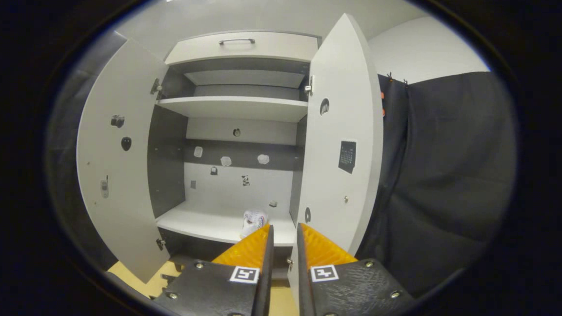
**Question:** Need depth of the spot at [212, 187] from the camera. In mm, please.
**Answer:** approximately 662 millimeters

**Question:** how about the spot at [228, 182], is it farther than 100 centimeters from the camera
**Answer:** no

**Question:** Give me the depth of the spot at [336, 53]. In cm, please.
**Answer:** approximately 21.0 centimeters

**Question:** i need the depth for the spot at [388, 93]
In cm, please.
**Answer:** approximately 85.1 centimeters

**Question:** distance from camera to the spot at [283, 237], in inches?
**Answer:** approximately 17.7 inches

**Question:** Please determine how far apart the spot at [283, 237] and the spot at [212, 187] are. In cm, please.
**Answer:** approximately 41.2 centimeters

